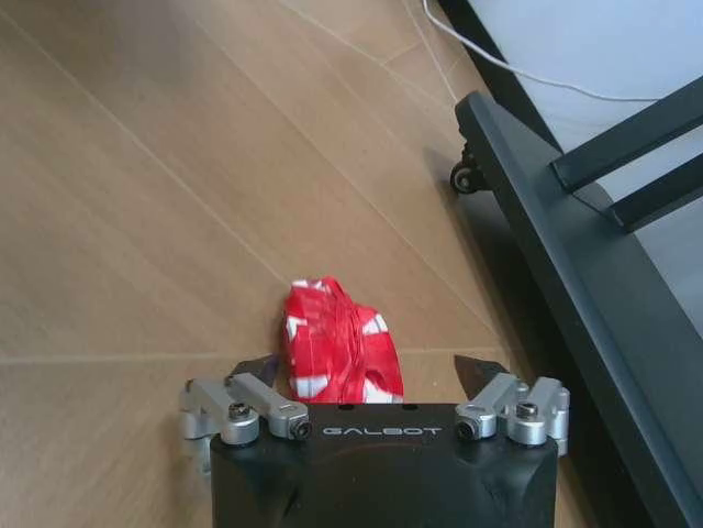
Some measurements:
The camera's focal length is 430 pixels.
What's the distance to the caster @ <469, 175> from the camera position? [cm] 49.1
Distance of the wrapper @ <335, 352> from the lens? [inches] 8.6
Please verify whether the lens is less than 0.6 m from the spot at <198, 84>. yep
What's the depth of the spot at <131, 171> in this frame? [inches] 8.9
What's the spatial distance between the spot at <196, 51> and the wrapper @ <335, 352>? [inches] 9.7
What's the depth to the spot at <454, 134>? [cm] 63.0
